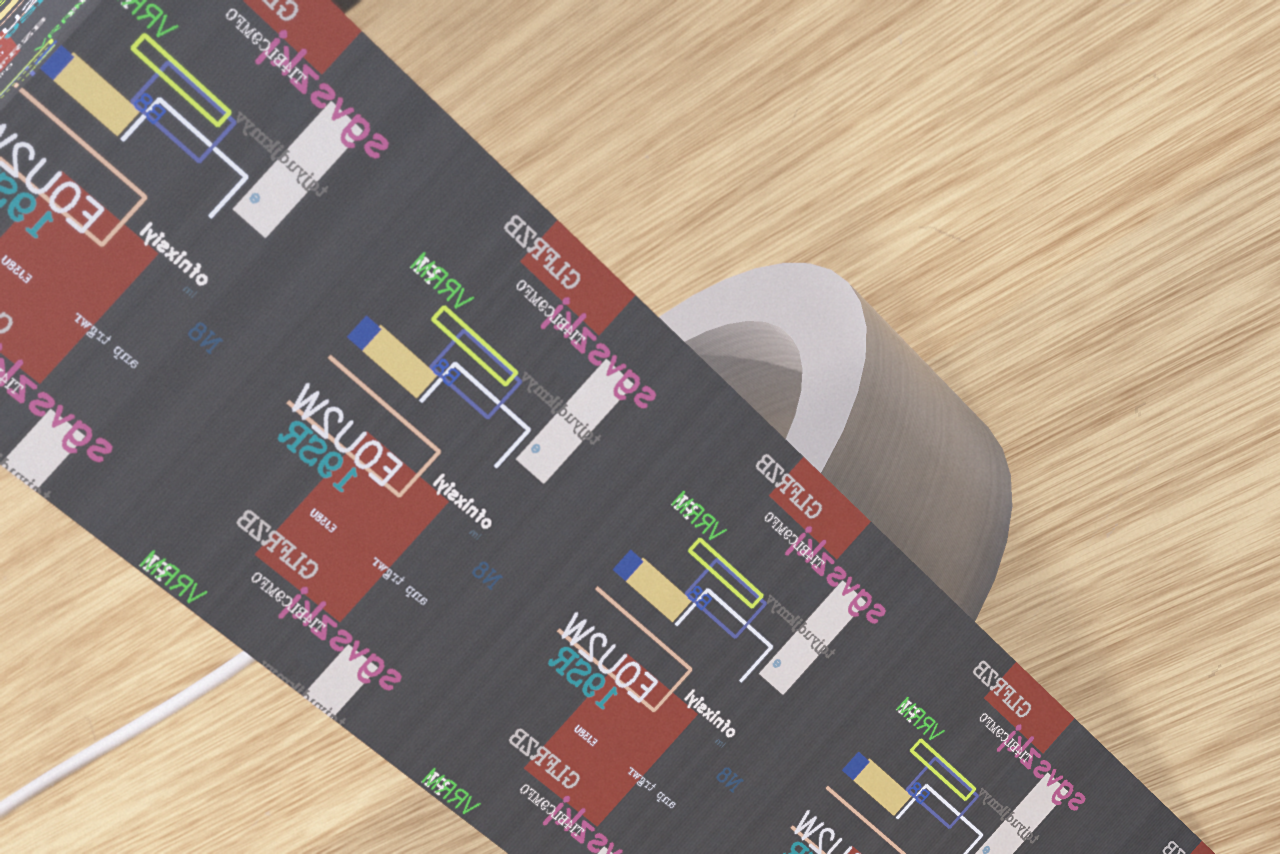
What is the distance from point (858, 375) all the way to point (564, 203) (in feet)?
0.986

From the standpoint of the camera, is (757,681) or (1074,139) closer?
(757,681)

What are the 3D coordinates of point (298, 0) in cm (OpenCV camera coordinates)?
(-4.0, -5.1, 26.6)

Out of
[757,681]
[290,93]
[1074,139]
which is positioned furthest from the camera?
[1074,139]

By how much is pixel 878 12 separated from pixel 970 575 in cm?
25.4

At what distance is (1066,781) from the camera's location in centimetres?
34.0

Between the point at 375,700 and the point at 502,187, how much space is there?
0.229 feet

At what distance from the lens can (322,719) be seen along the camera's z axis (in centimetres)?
59.9

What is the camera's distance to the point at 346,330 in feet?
0.918

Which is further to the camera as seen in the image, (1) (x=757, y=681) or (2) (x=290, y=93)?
(1) (x=757, y=681)

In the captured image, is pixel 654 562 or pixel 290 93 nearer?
pixel 290 93

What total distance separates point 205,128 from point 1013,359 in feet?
0.833

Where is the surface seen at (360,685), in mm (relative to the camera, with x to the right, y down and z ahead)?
(-37, 34, 294)

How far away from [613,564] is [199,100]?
0.274 ft

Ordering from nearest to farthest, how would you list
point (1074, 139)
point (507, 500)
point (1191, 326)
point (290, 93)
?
point (290, 93), point (507, 500), point (1191, 326), point (1074, 139)

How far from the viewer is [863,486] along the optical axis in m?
0.419

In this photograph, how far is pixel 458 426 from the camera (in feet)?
0.948

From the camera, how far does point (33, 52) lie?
0.263m

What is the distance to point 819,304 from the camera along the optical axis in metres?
0.454

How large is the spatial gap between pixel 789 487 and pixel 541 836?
0.194ft

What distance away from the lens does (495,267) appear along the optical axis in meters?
0.284

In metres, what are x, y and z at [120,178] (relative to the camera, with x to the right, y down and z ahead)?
(-0.061, -0.029, 0.265)

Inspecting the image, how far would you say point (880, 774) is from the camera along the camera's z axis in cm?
32.7
